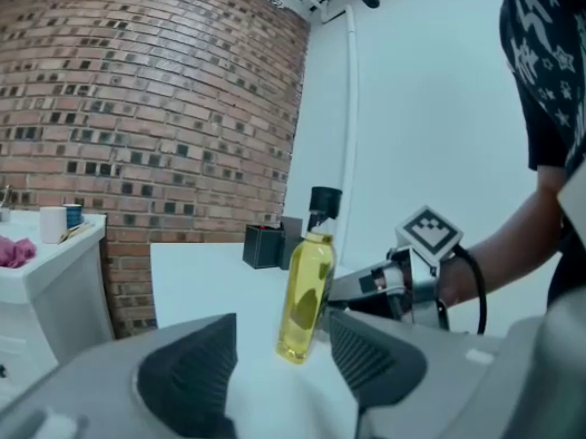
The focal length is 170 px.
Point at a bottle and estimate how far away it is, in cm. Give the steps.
Location: (312, 264)
Edges: (290, 272), (332, 279)
Size in the image = sqrt((332 - 290)^2 + (279 - 272)^2) = 43 px
Real size ≈ 4.1 cm
Distance = focal length * real size / size in the image = 170 * 4.1 / 43 = 16.2 cm
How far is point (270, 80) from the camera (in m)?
0.73
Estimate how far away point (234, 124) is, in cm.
68.6
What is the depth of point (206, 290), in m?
0.31
